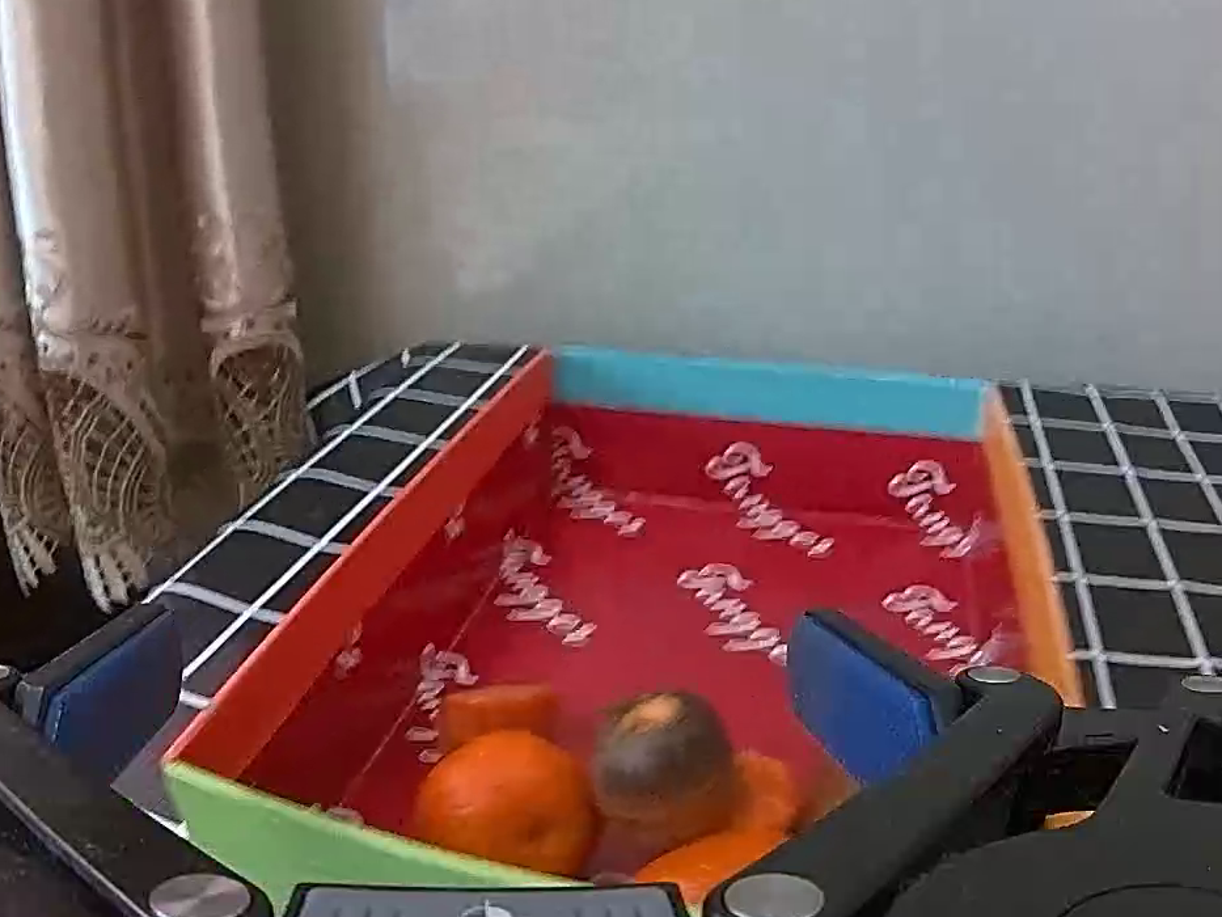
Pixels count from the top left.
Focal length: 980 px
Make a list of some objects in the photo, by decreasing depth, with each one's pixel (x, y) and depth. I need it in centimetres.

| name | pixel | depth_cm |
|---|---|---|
| orange fruit | [465, 715] | 22.8 |
| orange fruit | [768, 791] | 19.3 |
| orange fruit | [514, 797] | 18.7 |
| brown round fruit | [663, 768] | 18.0 |

